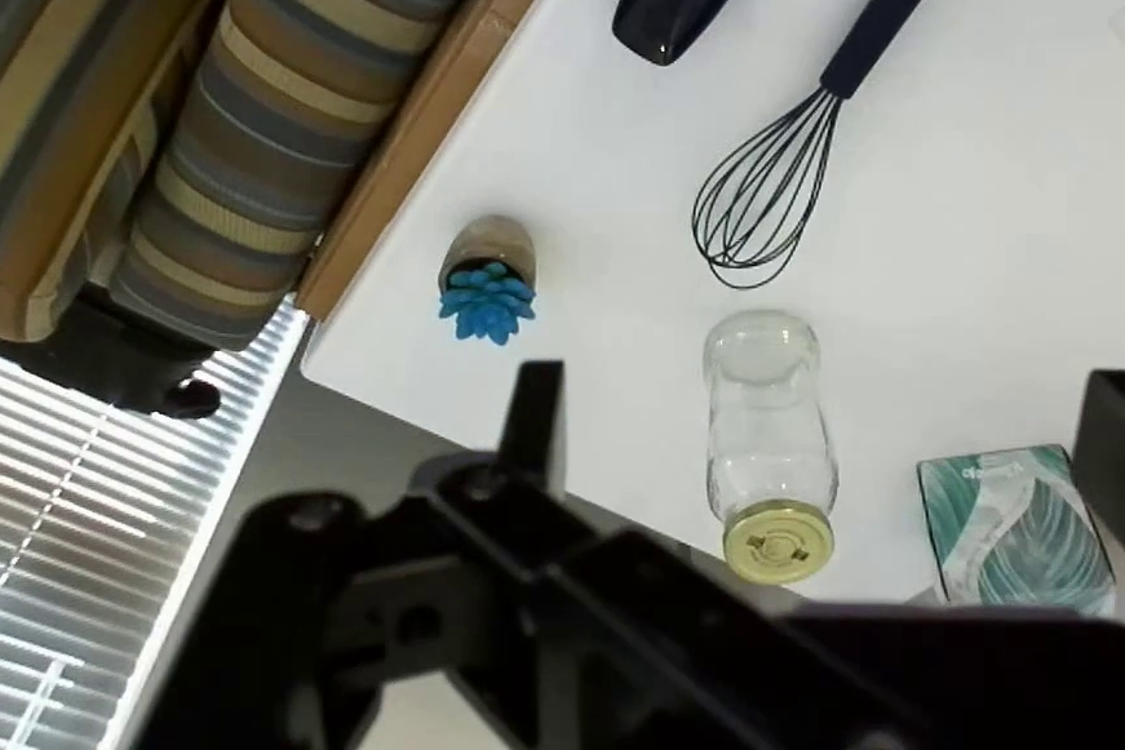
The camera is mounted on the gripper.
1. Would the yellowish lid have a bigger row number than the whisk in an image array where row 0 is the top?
Yes.
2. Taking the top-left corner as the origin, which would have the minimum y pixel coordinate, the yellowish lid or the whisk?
The whisk.
